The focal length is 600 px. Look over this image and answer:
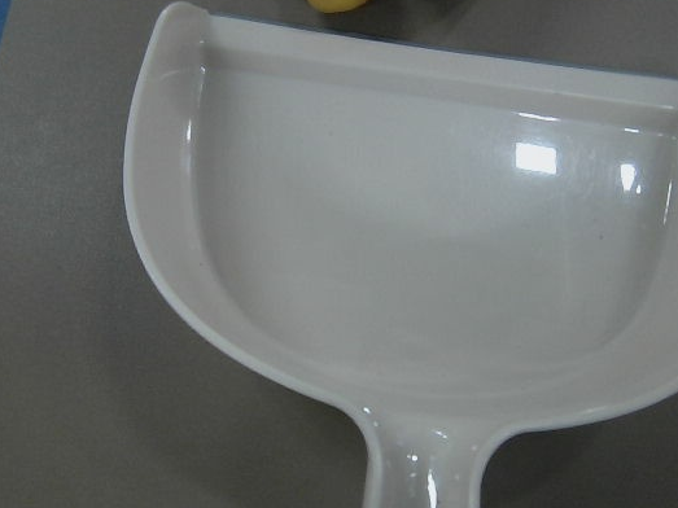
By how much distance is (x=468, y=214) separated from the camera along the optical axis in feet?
0.819

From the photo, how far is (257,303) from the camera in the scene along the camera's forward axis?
0.785 feet

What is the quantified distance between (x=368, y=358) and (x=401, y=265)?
4.0 cm

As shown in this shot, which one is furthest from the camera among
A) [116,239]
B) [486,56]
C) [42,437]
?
[486,56]

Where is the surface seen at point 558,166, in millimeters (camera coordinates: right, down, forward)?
(94, -38, 256)

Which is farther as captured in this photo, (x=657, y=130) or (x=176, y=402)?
(x=657, y=130)

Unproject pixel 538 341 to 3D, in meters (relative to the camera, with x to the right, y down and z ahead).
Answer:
(0.079, 0.035, 0.235)

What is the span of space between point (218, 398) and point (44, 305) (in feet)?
0.258

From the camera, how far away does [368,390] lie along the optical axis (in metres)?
0.221

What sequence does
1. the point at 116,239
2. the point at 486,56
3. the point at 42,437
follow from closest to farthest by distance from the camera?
the point at 42,437
the point at 116,239
the point at 486,56

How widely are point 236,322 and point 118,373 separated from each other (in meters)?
0.049

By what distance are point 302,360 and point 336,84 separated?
0.395ft

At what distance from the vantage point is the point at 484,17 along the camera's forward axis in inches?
11.01

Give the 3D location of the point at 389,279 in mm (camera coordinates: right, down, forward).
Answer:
(20, 10, 241)

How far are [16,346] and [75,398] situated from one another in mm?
32

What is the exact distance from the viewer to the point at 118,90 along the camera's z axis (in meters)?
0.268

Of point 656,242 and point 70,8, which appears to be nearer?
point 656,242

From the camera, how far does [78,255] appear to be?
9.72 inches

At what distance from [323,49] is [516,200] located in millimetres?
106

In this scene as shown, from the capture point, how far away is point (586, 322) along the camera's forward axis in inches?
9.33

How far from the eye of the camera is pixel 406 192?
25.2 cm

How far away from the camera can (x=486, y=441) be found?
187 mm

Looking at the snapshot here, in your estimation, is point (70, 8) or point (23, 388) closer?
point (23, 388)
